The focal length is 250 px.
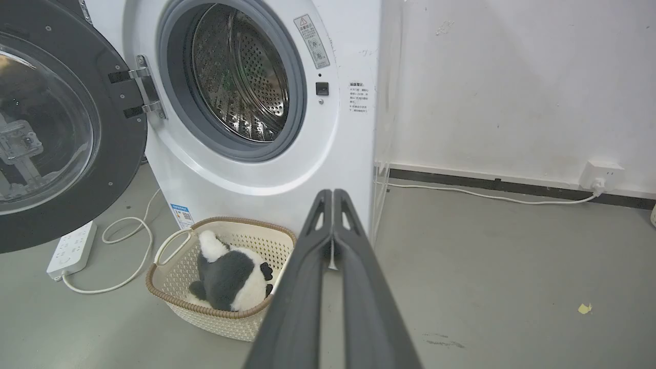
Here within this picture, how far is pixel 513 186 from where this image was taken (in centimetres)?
91.4

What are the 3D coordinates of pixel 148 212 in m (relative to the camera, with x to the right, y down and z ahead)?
(-0.688, 0.120, 0.962)

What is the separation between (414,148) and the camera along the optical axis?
0.96 meters

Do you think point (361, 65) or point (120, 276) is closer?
point (361, 65)

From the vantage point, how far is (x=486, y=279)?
2.108 ft

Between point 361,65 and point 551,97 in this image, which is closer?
point 361,65

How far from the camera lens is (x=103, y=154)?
51.2 centimetres

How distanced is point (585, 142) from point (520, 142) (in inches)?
7.30

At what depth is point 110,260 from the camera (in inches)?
30.05

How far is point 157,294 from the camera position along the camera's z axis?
477 millimetres

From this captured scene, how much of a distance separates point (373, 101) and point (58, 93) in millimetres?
549

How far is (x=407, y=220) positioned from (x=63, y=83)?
0.90m

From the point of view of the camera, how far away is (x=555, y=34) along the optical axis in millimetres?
665

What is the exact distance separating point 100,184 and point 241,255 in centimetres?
33.5

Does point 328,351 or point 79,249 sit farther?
point 79,249

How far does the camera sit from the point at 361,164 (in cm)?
46.4

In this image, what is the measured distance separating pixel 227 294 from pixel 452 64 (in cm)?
89.8

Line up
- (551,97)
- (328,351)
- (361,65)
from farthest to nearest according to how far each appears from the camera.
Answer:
(551,97), (328,351), (361,65)

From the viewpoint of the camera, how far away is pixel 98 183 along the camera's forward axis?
1.708ft

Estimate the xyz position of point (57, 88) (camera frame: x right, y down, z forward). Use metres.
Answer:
(-0.471, -0.163, 0.418)

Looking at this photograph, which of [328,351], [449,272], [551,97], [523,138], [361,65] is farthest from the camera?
[523,138]

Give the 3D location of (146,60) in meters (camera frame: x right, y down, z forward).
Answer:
(-0.385, -0.260, 0.526)

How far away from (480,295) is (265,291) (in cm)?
52.0
